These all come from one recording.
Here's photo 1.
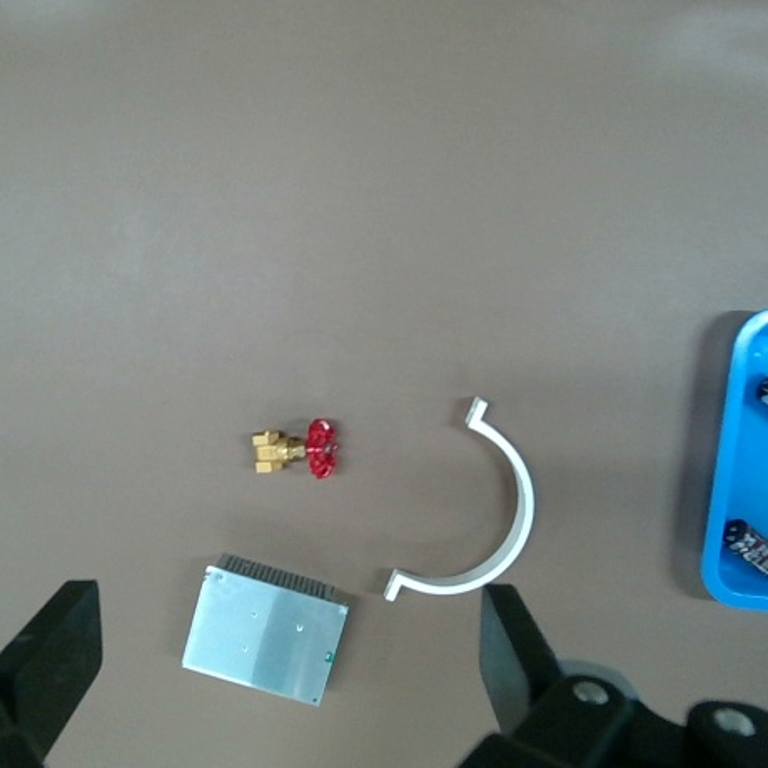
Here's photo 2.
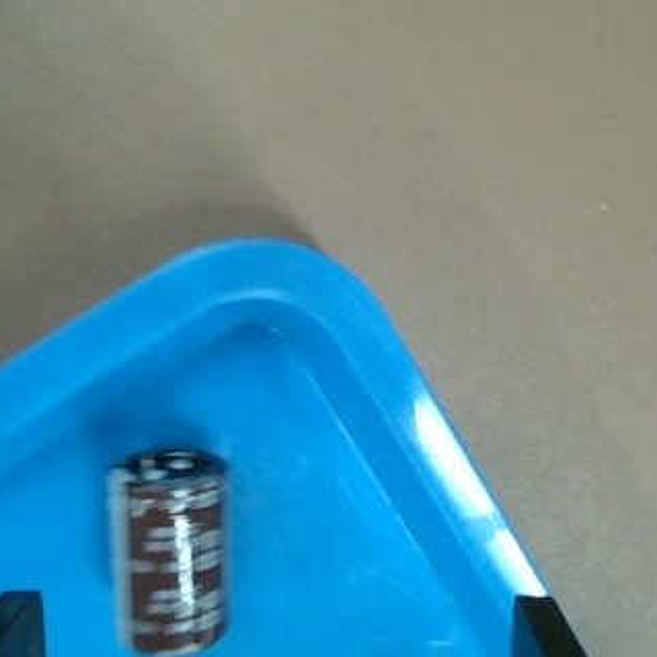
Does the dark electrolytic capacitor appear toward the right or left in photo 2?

Left.

